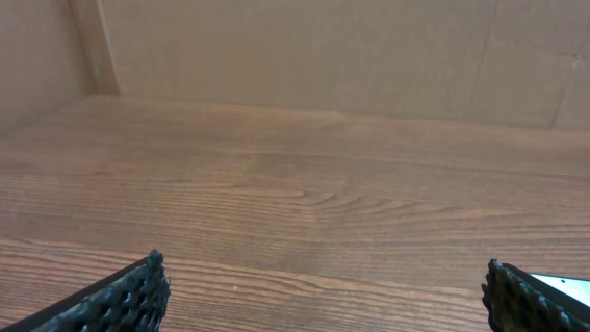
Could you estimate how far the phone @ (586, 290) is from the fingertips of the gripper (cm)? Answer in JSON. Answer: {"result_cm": 29.8}
